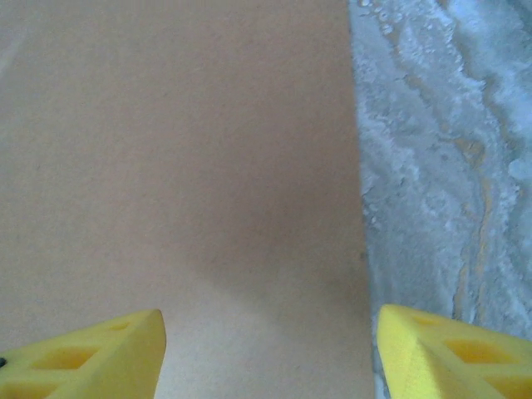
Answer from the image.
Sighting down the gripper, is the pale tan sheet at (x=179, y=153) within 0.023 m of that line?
no

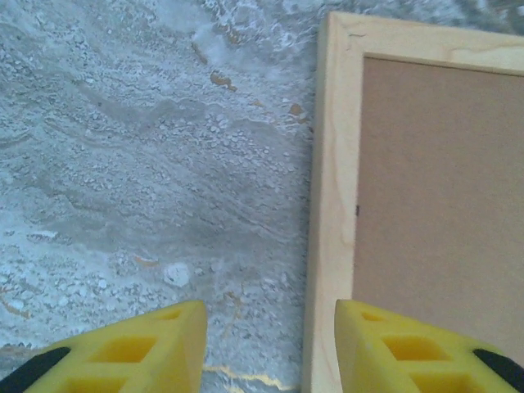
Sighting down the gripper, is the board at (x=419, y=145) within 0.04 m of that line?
no

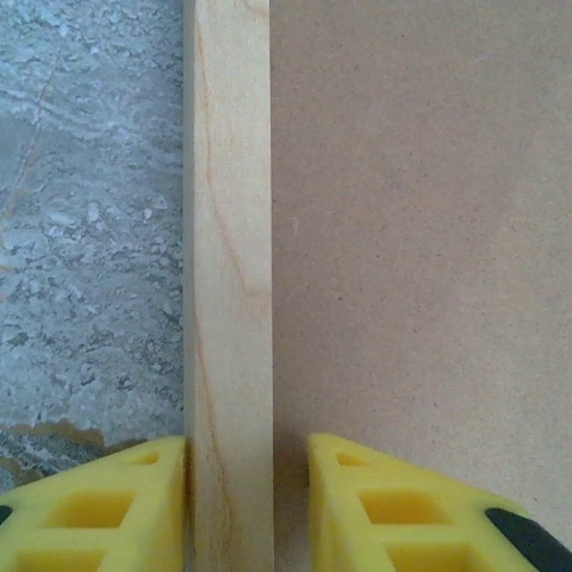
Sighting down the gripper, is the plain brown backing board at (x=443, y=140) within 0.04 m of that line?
no

